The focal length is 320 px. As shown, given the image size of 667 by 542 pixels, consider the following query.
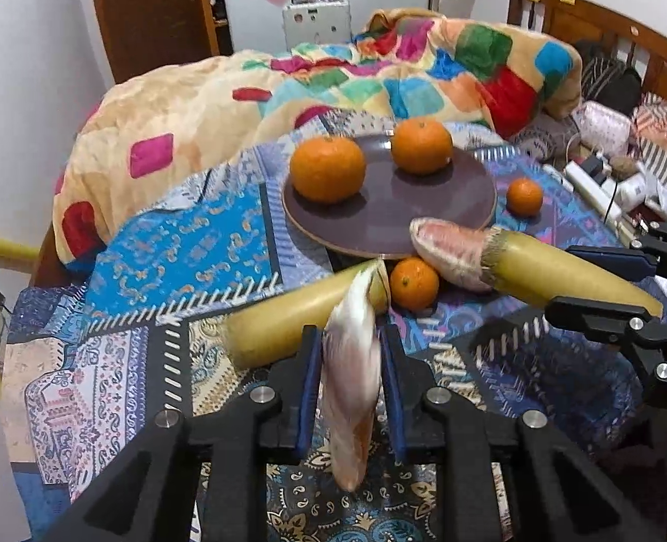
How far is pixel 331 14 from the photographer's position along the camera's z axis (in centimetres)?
123.9

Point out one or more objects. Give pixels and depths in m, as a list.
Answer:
- dull purple-brown plate [403, 211]: 0.269 m
- cloth [186, 252]: 0.270 m
- peach quilt [196, 107]: 0.523 m

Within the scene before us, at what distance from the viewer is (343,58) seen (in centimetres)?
84.7

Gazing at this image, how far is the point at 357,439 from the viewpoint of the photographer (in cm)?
11.0

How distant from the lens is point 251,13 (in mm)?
1388

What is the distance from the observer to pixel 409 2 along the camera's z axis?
4.938 feet

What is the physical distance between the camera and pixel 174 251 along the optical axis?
10.70 inches

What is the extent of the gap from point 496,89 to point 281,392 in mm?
722

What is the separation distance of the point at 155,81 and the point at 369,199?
26.50 inches

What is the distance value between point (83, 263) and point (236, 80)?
1.704ft

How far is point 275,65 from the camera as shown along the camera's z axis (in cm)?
76.9

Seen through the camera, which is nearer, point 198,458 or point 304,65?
point 198,458

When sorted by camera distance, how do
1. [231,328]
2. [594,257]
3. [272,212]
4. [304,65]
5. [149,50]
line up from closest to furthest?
1. [594,257]
2. [231,328]
3. [272,212]
4. [304,65]
5. [149,50]

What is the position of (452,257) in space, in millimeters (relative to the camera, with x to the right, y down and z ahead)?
(76, -8, 192)

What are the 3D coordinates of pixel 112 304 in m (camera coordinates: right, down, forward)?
(-0.204, 0.033, 0.240)

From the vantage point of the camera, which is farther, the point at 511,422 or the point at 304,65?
the point at 304,65

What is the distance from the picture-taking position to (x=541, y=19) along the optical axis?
0.896 metres

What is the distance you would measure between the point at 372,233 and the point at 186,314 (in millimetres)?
161
